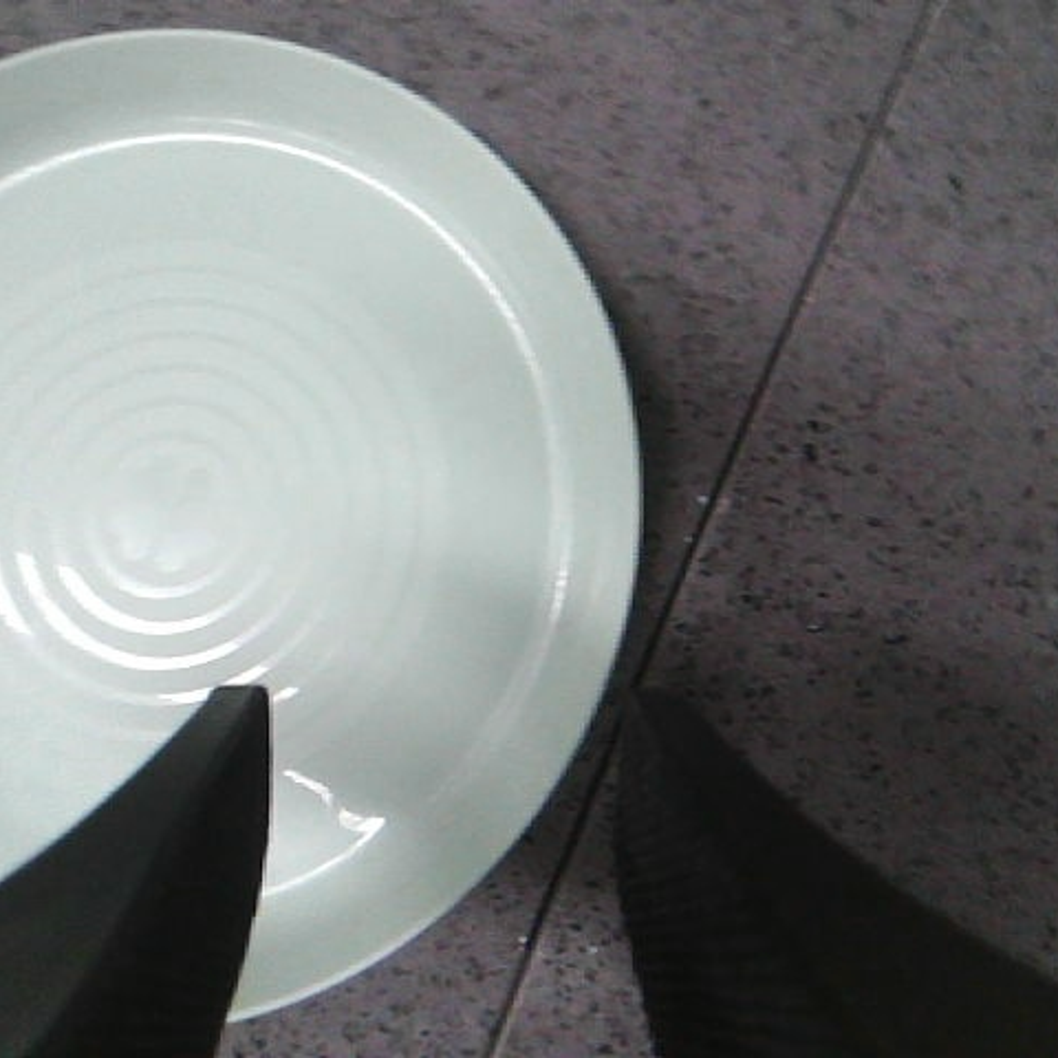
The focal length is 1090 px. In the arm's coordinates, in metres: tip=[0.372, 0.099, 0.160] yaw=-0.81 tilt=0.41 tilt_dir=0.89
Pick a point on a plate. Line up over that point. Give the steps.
Plate: pixel (181, 369)
Where the gripper would land: (465, 666)
Offset right in the picture ≈ -0.058 m
Offset up in the picture ≈ 0.058 m
Picture right, in the arm's axes = (cos(yaw), sin(yaw)) = (cos(-0.81), sin(-0.81)) = (0.689, -0.724)
Picture up, in the arm's axes = (-sin(yaw), cos(yaw)) = (0.724, 0.689)
Move = offset right × picture right + offset up × picture up = -0.058 × (0.689, -0.724) + 0.058 × (0.724, 0.689) = (0.002, 0.082) m
New position = tip + move = (0.372, 0.099) + (0.002, 0.082) = (0.374, 0.181) m
Distance to move = √(0.002² + 0.082²) = 0.082 m
Lined up to begin with (within 0.02 m)? 0.082 ≥ 0.02, so no
